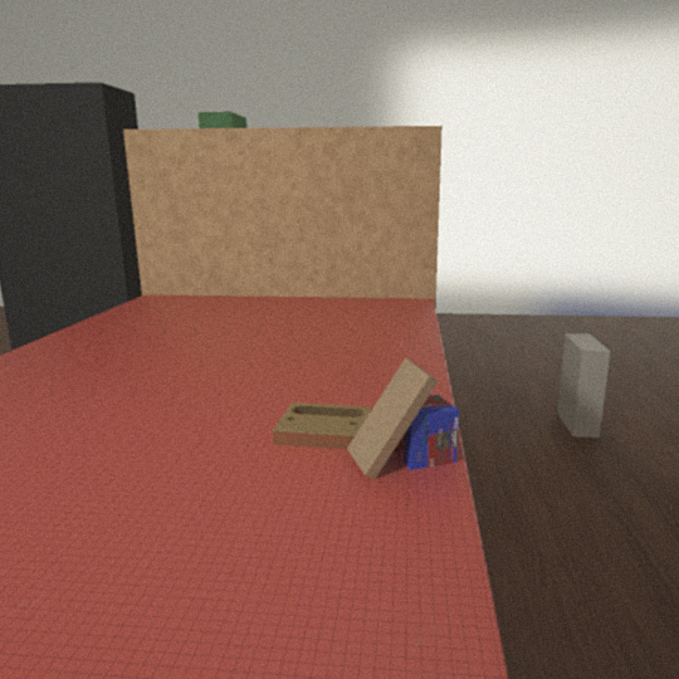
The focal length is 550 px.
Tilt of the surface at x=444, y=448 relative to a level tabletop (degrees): 90 deg
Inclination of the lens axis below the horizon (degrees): 16 deg
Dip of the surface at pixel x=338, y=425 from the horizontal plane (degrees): 0 deg
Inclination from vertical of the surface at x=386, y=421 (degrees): 35 deg
